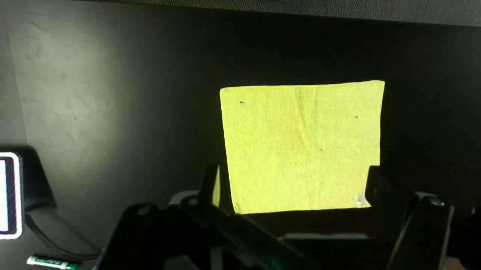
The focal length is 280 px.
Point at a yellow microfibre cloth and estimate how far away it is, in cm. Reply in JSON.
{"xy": [303, 128], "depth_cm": 63.6}
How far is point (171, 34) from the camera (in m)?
0.571
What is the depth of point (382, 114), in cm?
63.2
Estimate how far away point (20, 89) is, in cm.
60.1
